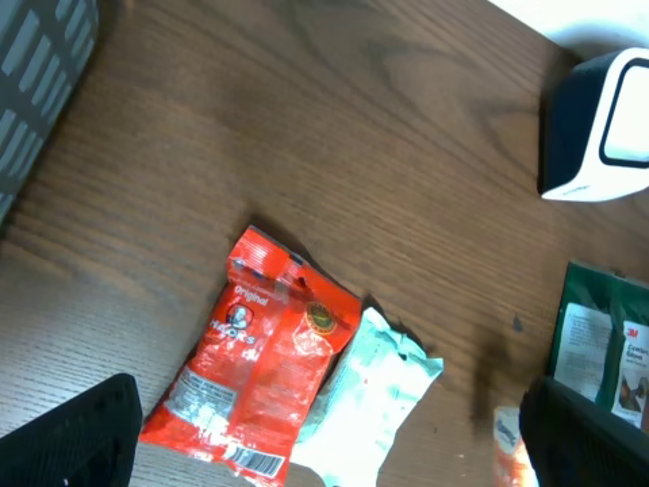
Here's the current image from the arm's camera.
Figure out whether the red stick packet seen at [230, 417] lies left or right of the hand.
left
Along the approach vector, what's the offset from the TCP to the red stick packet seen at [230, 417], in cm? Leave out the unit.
14.4
